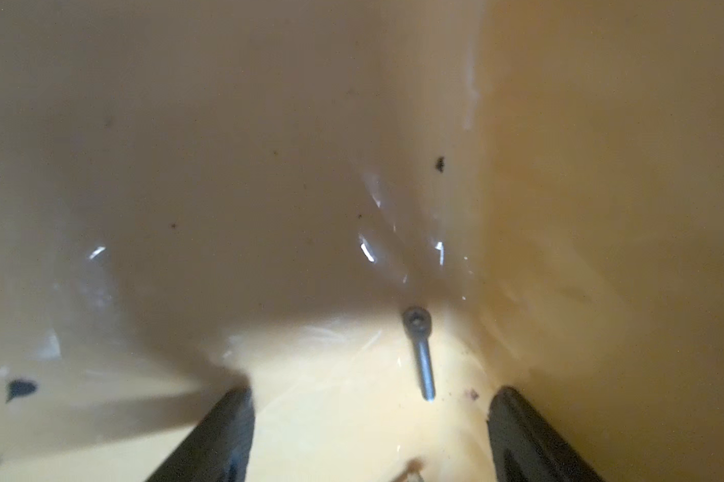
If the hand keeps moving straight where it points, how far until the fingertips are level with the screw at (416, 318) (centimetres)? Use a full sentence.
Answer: Projected onto the approach axis, the distance from the fingertips to the screw at (416, 318) comes to 1.6cm.
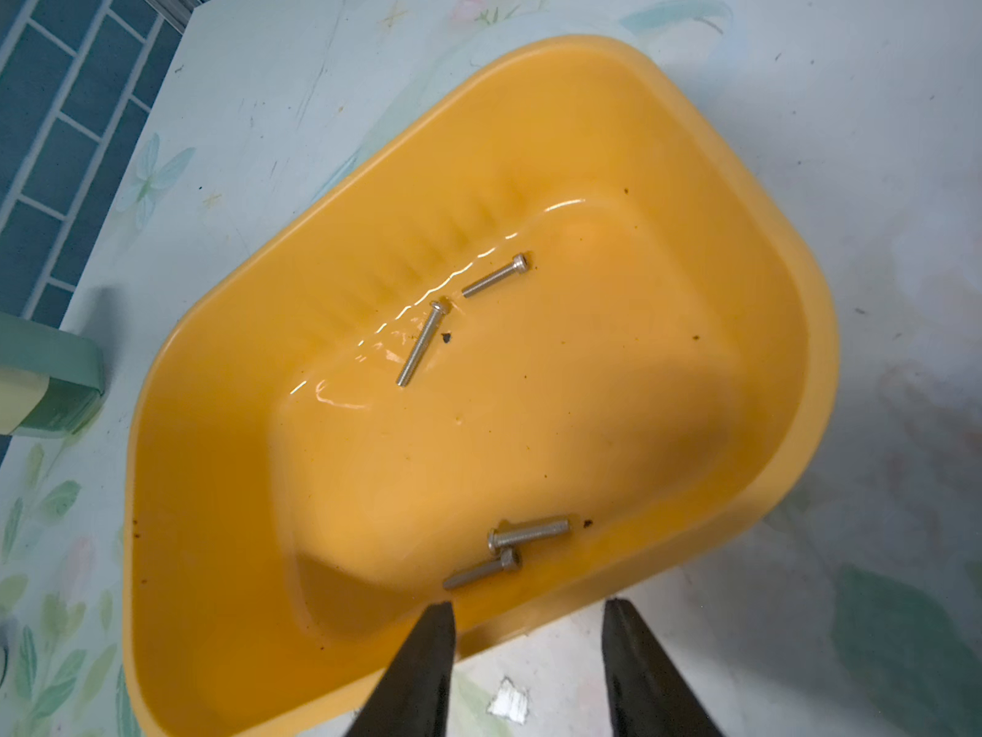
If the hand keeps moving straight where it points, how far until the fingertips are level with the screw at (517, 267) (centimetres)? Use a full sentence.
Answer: Projected onto the approach axis, the distance from the fingertips to the screw at (517, 267) comes to 13.6cm.
